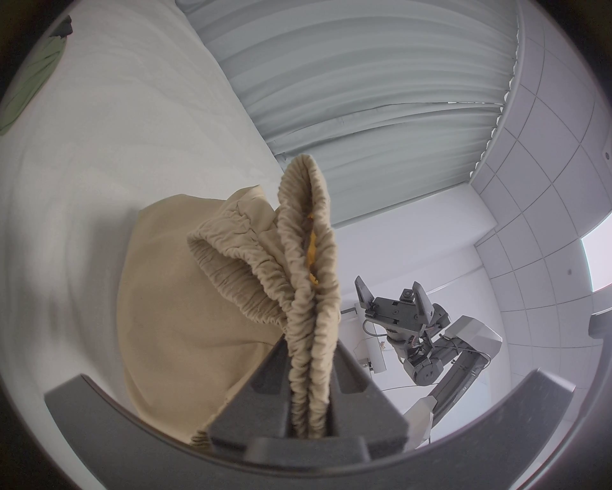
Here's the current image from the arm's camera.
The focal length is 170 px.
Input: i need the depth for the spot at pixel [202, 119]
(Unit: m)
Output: 0.338 m.
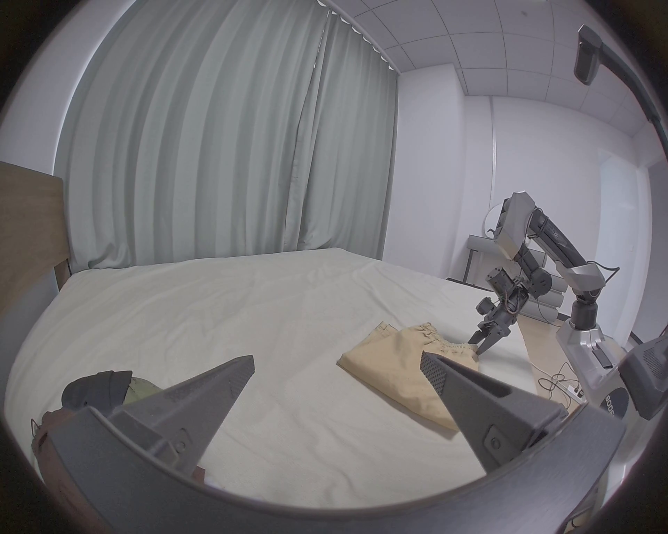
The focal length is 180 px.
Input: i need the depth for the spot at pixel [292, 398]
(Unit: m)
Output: 0.252 m.
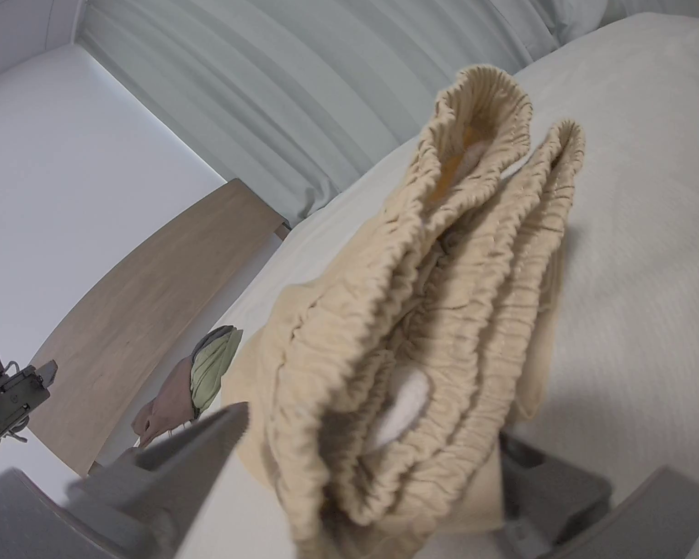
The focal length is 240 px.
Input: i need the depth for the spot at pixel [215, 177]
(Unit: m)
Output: 1.194 m.
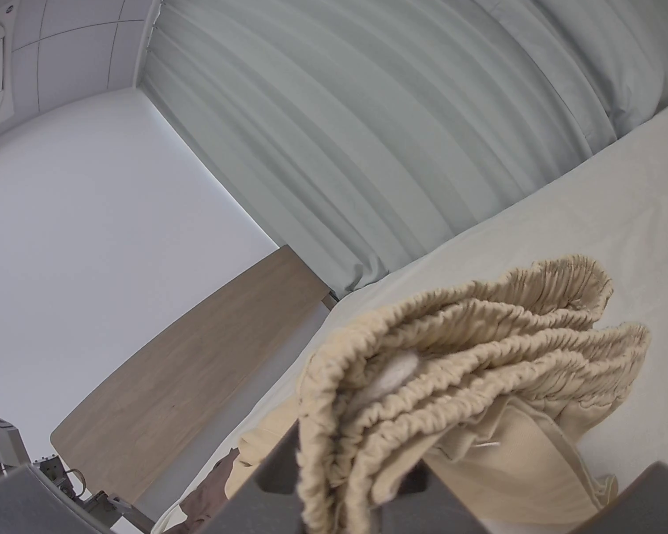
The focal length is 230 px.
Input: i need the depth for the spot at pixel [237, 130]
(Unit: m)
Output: 1.124 m.
